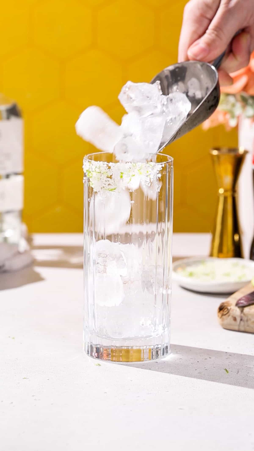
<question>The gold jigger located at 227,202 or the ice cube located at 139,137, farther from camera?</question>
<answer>gold jigger</answer>
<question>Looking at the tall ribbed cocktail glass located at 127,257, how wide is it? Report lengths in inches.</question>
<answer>2.5</answer>
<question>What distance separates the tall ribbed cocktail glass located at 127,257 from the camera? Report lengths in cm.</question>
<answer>66.3</answer>
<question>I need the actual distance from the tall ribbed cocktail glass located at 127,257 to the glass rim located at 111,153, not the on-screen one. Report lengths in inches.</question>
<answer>3.3</answer>
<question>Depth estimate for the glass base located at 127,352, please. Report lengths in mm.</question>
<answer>674</answer>
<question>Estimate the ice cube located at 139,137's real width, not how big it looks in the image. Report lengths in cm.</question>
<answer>3.4</answer>
